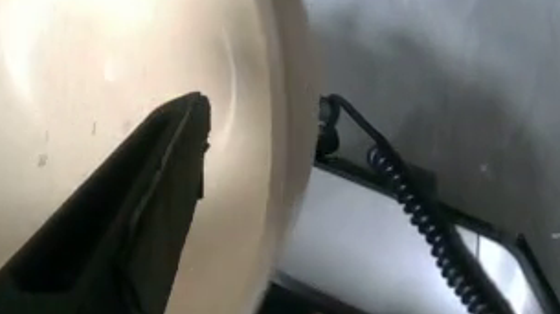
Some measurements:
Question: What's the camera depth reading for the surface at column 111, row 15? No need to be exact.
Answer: 18 centimeters

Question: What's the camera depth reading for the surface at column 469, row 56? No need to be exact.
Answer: 64 centimeters

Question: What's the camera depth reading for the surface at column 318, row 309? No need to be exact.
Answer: 47 centimeters

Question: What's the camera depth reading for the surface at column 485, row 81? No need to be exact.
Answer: 63 centimeters

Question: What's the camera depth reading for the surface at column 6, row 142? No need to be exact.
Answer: 19 centimeters

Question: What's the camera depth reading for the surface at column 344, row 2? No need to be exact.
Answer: 70 centimeters

